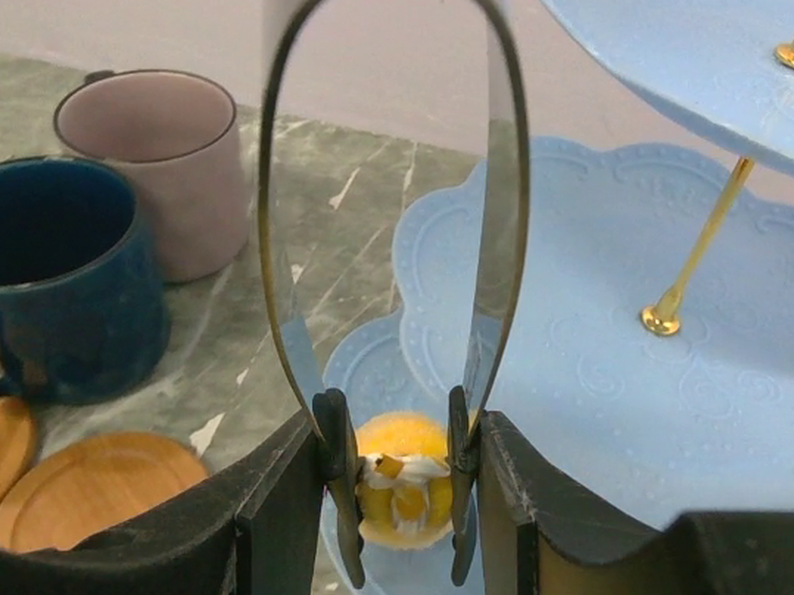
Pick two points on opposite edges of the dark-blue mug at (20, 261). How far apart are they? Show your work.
Physical span: about 10.9 cm
Endpoints: (20, 159), (20, 395)
Span in pixels = 395 - 159 = 236 px
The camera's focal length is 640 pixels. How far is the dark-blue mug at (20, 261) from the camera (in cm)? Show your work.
Distance from the camera = focal length * physical span / span in pixels = 640 * 10.9 / 236 = 29.6 cm
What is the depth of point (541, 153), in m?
0.280
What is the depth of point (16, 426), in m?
0.291
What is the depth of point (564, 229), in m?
0.265
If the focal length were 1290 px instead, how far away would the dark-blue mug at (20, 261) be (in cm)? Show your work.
Distance from the camera = focal length * physical span / span in pixels = 1290 * 10.9 / 236 = 59.6 cm
